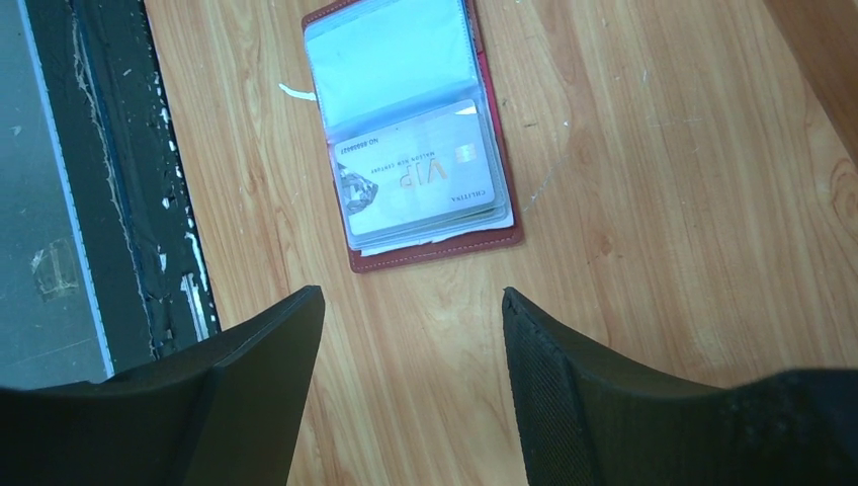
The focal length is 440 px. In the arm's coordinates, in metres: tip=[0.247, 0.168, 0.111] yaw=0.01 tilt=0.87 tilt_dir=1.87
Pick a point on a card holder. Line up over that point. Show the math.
Card holder: at (349, 110)
Where the gripper would land: (470, 269)
Offset right in the picture ≈ -0.067 m
Offset up in the picture ≈ 0.089 m
Picture right, in the arm's axes = (cos(yaw), sin(yaw)) = (cos(0.01), sin(0.01)) = (1.000, 0.010)
Picture up, in the arm's axes = (-sin(yaw), cos(yaw)) = (-0.010, 1.000)
Move = offset right × picture right + offset up × picture up = -0.067 × (1.000, 0.010) + 0.089 × (-0.010, 1.000) = (-0.068, 0.088) m
New position = tip + move = (0.247, 0.168) + (-0.068, 0.088) = (0.179, 0.256) m
Distance to move = √((-0.068)² + 0.088²) = 0.111 m
Lined up already (within 0.02 m)? 0.111 ≥ 0.02, so no
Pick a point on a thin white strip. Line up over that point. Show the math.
Thin white strip: at (67, 191)
Where the gripper would land: (470, 269)
Offset right in the picture ≈ -0.342 m
Offset up in the picture ≈ 0.050 m
Picture right, in the arm's axes = (cos(yaw), sin(yaw)) = (cos(0.01), sin(0.01)) = (1.000, 0.010)
Picture up, in the arm's axes = (-sin(yaw), cos(yaw)) = (-0.010, 1.000)
Move = offset right × picture right + offset up × picture up = -0.342 × (1.000, 0.010) + 0.050 × (-0.010, 1.000) = (-0.343, 0.047) m
New position = tip + move = (0.247, 0.168) + (-0.343, 0.047) = (-0.096, 0.215) m
Distance to move = √((-0.343)² + 0.047²) = 0.346 m
Lined up already (within 0.02 m)? 0.346 ≥ 0.02, so no
